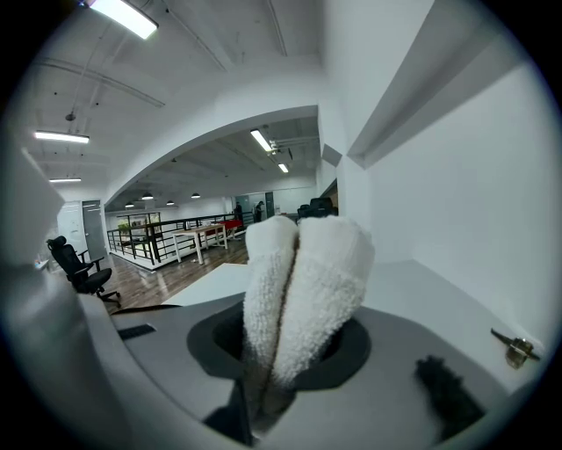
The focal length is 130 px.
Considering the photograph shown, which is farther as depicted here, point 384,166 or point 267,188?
point 267,188

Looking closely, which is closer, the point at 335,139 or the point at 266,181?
the point at 335,139

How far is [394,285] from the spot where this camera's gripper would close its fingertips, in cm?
47.3

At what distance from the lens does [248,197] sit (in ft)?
17.154

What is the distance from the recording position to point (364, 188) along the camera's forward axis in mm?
1029

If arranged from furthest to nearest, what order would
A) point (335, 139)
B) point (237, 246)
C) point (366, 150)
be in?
point (237, 246), point (335, 139), point (366, 150)

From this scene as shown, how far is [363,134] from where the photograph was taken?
2.202 ft

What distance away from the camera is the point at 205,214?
185.51 inches

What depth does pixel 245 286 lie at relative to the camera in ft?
1.442

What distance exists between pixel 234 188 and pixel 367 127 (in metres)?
5.277

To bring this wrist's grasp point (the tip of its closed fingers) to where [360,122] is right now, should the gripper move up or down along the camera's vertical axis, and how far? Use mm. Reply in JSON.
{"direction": "up", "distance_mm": 685}

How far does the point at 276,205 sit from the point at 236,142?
272.2cm

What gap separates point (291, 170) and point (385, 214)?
4822 millimetres

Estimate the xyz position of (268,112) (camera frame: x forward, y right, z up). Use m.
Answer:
(1.206, -0.168, 1.286)

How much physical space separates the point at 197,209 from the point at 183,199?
79.7 cm

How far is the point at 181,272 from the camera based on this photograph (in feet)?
7.107

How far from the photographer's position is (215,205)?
15.652 feet

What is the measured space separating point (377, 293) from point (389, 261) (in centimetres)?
54.2

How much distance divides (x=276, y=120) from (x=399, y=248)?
1774 millimetres

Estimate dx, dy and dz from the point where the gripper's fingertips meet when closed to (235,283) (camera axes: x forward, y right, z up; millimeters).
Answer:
(359, -173, -161)

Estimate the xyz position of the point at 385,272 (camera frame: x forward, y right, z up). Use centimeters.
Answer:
(43.3, 40.6, -18.2)

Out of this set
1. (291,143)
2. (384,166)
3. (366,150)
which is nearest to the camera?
(384,166)

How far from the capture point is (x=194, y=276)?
2.002m

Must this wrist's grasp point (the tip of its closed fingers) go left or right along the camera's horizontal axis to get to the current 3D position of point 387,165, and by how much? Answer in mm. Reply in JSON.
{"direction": "right", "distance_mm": 658}

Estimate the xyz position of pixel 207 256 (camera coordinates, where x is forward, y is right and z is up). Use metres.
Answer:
(3.077, -1.927, -0.746)

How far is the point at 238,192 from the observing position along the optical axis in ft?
17.033

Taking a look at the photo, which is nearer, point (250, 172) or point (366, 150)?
point (366, 150)
